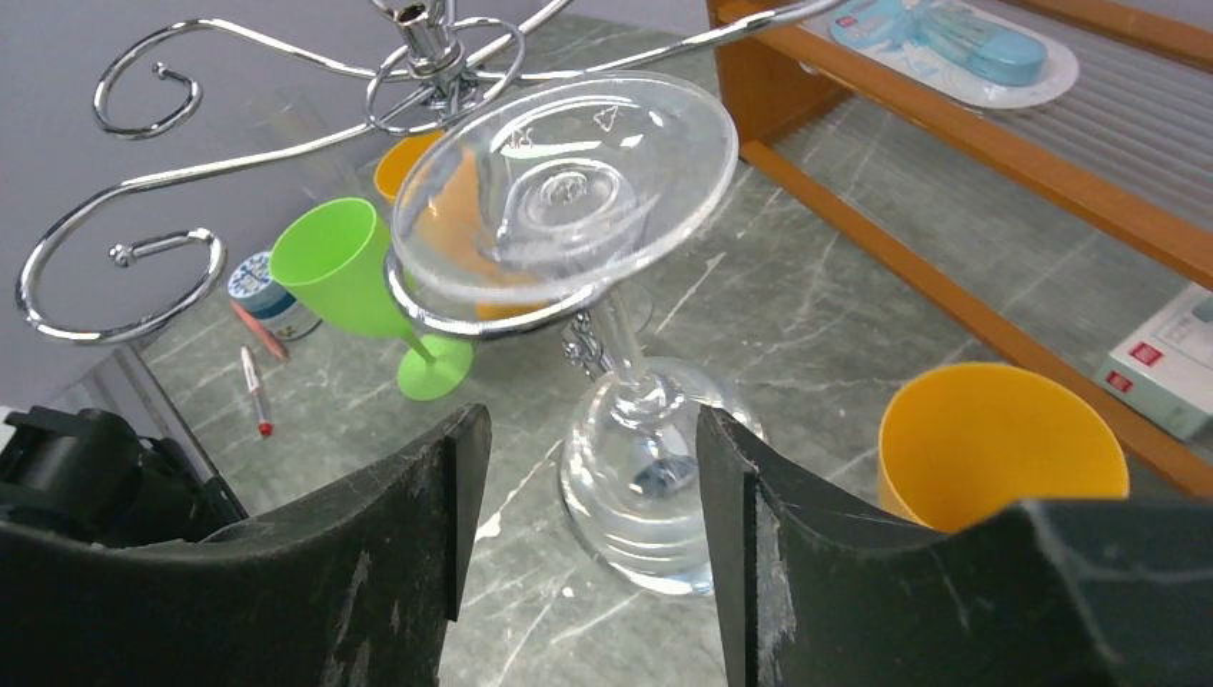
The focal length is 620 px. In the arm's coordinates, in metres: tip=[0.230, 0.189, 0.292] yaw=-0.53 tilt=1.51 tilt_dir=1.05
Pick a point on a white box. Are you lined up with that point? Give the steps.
White box: at (1165, 359)
Spot straight below the gripper: (593, 418)
Offset right in the image ≈ 0.266 m
Offset up in the image ≈ 0.125 m
Image right, in the arm's axes = (cos(yaw), sin(yaw)) = (cos(-0.53), sin(-0.53)) = (0.863, -0.506)
Image up, in the arm's axes = (-sin(yaw), cos(yaw)) = (0.506, 0.863)
Move = offset right × image right + offset up × image up = 0.266 × (0.863, -0.506) + 0.125 × (0.506, 0.863) = (0.293, -0.027) m
Target = tip + move = (0.230, 0.189) + (0.293, -0.027) = (0.523, 0.162) m
Length of the move = √(0.293² + (-0.027)²) = 0.294 m
Lined up (within 0.02 m)? 0.294 ≥ 0.02, so no
